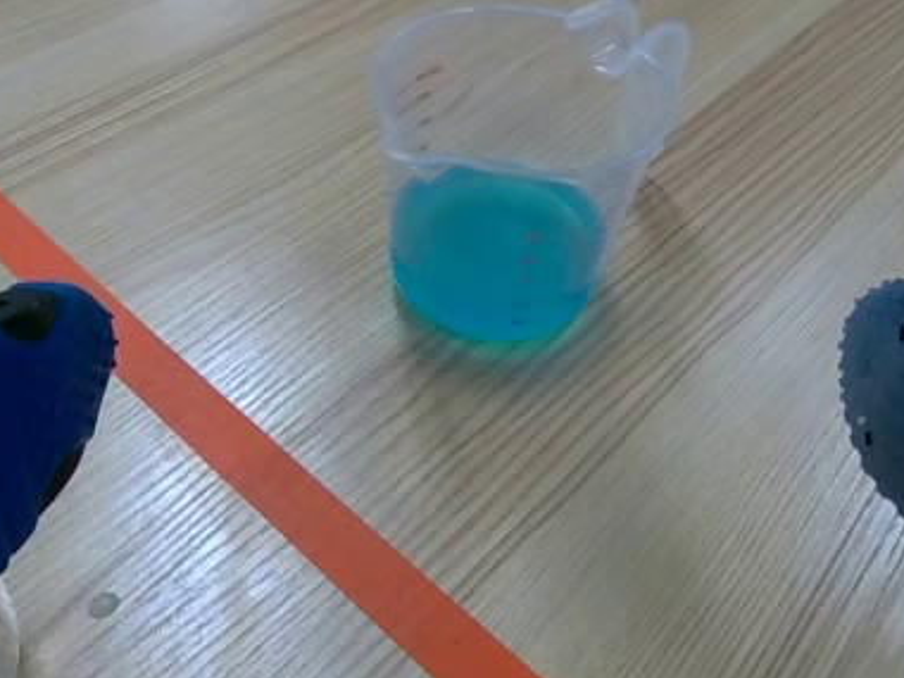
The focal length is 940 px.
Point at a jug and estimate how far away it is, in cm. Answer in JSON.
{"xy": [526, 120], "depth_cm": 34.5}
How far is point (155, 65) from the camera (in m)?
0.439
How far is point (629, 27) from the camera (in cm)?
32.4
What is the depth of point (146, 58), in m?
0.441
